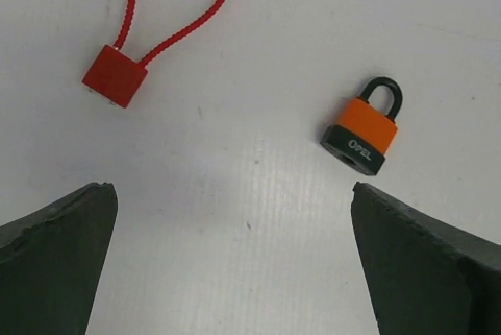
Question: Suppose wrapping paper unrolled sideways across the frame reached the orange padlock first and the red tag at (116, 75) second. Which edge, right or left, did it start at?
Answer: Right

Question: If a reach ended at the red tag at (116, 75) instead of the orange padlock, which way must the arm go to fix it, left or right?
Answer: Right

Question: Taking the top-left corner as the origin, which would have the minimum y pixel coordinate, the red tag at (116, 75) or the orange padlock?
Answer: The red tag

